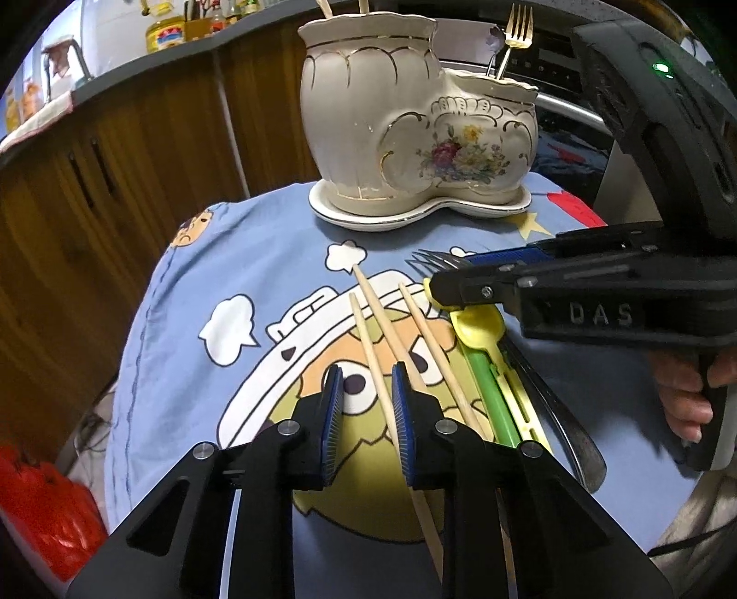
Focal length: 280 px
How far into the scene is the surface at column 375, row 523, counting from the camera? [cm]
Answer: 8.6 cm from the camera.
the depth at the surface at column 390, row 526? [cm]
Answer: The depth is 8.5 cm.
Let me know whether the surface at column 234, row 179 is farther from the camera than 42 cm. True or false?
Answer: true
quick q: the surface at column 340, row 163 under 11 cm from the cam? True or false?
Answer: false
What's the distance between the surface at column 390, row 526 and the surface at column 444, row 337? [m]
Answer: It comes to 0.096 m.
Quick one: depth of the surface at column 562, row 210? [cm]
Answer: About 23.0 cm from the camera.
